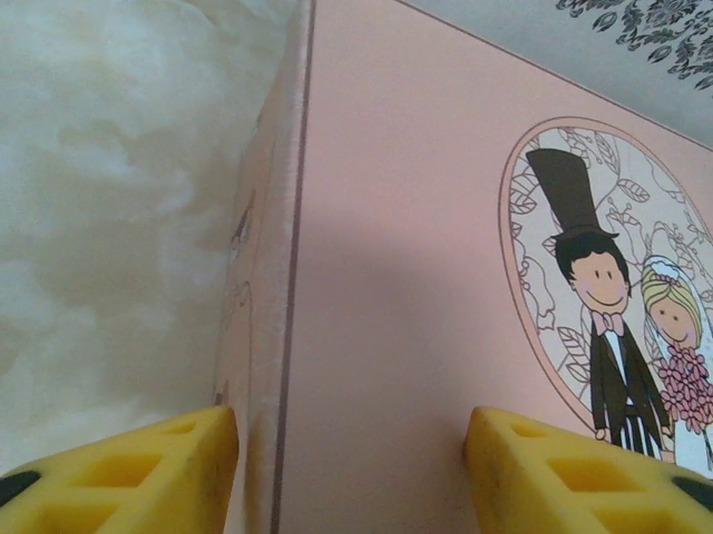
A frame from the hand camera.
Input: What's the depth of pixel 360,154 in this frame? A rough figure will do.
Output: ~4in.
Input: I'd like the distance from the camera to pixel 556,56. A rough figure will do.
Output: ~13in.
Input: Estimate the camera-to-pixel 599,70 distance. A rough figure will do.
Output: ~13in.
